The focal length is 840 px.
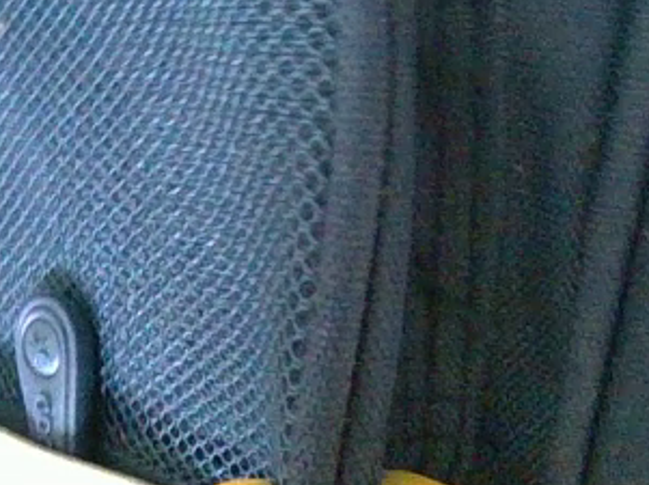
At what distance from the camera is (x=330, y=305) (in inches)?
3.61

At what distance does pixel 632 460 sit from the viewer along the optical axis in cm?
12.5

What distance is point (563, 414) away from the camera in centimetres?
11.8

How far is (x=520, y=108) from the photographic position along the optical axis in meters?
0.11

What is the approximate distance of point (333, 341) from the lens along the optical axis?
92 mm

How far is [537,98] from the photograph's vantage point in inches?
4.45

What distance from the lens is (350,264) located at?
0.09 m

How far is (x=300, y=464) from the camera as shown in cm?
9.2
